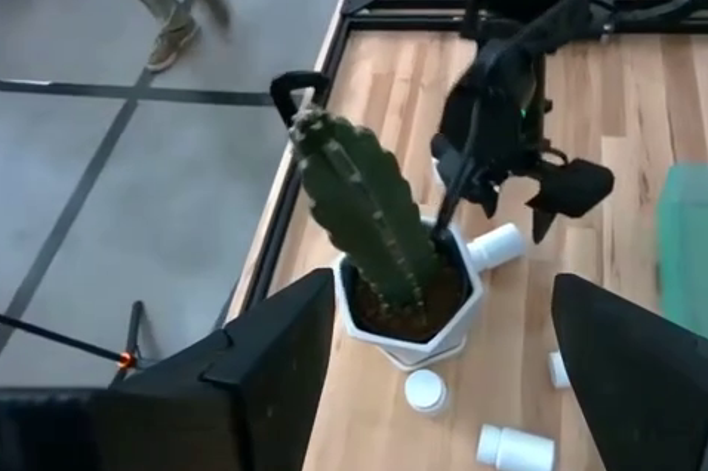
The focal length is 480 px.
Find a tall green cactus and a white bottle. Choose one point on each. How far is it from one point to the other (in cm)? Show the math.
Tall green cactus: at (356, 185), depth ≈ 29.3 cm
White bottle: at (425, 388), depth ≈ 46.2 cm
Offset across the image ≈ 19.2 cm
Depth offset = 46.2 − 29.3 = 16.9 cm
Straight-line distance = √(offset across the image² + depth offset²) = √(19.2² + 16.9²) = 25.6 cm
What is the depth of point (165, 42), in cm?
212.2
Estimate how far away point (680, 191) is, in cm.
58.6
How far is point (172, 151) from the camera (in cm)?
189.1
